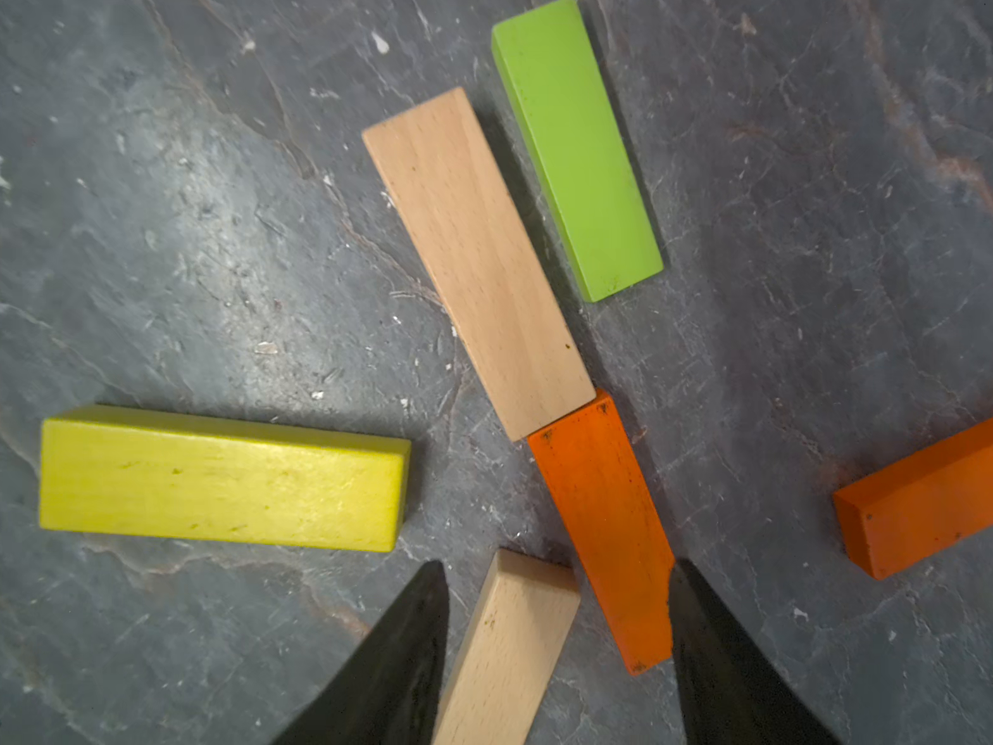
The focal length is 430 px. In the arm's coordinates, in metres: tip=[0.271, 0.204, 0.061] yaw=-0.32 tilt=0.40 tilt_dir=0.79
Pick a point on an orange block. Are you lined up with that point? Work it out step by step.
Orange block: pixel (583, 450)
Going straight down, the gripper lands at: (531, 488)
Offset right in the image ~ 0.015 m
Offset up in the image ~ 0.018 m
Image right, in the arm's axes = (cos(yaw), sin(yaw)) = (cos(-0.32), sin(-0.32)) = (0.949, -0.315)
Image up, in the arm's axes = (-sin(yaw), cos(yaw)) = (0.315, 0.949)
Move = offset right * image right + offset up * image up = 0.015 * (0.949, -0.315) + 0.018 * (0.315, 0.949) = (0.020, 0.012) m
Goal = tip + move = (0.271, 0.204) + (0.020, 0.012) = (0.291, 0.216) m
Distance to move = sqrt(0.020**2 + 0.012**2) = 0.023 m
Lined up (within 0.02 m)? 0.023 >= 0.02, so no
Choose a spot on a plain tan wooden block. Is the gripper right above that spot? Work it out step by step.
Plain tan wooden block: pixel (431, 154)
Going straight down, the gripper lands at: (531, 488)
Offset right in the image ~ -0.030 m
Offset up in the image ~ 0.099 m
Image right, in the arm's axes = (cos(yaw), sin(yaw)) = (cos(-0.32), sin(-0.32)) = (0.949, -0.315)
Image up, in the arm's axes = (-sin(yaw), cos(yaw)) = (0.315, 0.949)
Move = offset right * image right + offset up * image up = -0.030 * (0.949, -0.315) + 0.099 * (0.315, 0.949) = (0.003, 0.103) m
Goal = tip + move = (0.271, 0.204) + (0.003, 0.103) = (0.274, 0.307) m
Distance to move = sqrt(0.003**2 + 0.103**2) = 0.103 m
Lined up (within 0.02 m)? 0.103 >= 0.02, so no
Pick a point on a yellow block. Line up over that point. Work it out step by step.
Yellow block: pixel (140, 471)
Going straight down, the gripper lands at: (531, 488)
Offset right in the image ~ -0.109 m
Offset up in the image ~ 0.018 m
Image right, in the arm's axes = (cos(yaw), sin(yaw)) = (cos(-0.32), sin(-0.32)) = (0.949, -0.315)
Image up, in the arm's axes = (-sin(yaw), cos(yaw)) = (0.315, 0.949)
Move = offset right * image right + offset up * image up = -0.109 * (0.949, -0.315) + 0.018 * (0.315, 0.949) = (-0.098, 0.051) m
Goal = tip + move = (0.271, 0.204) + (-0.098, 0.051) = (0.173, 0.255) m
Distance to move = sqrt((-0.098)**2 + 0.051**2) = 0.110 m
Lined up to begin with (within 0.02 m)? 0.110 >= 0.02, so no
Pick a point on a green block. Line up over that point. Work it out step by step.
Green block: pixel (541, 44)
Going straight down, the gripper lands at: (531, 488)
Offset right in the image ~ 0.001 m
Offset up in the image ~ 0.129 m
Image right, in the arm's axes = (cos(yaw), sin(yaw)) = (cos(-0.32), sin(-0.32)) = (0.949, -0.315)
Image up, in the arm's axes = (-sin(yaw), cos(yaw)) = (0.315, 0.949)
Move = offset right * image right + offset up * image up = 0.001 * (0.949, -0.315) + 0.129 * (0.315, 0.949) = (0.042, 0.122) m
Goal = tip + move = (0.271, 0.204) + (0.042, 0.122) = (0.313, 0.326) m
Distance to move = sqrt(0.042**2 + 0.122**2) = 0.129 m
Lined up to begin with (within 0.02 m)? 0.129 >= 0.02, so no
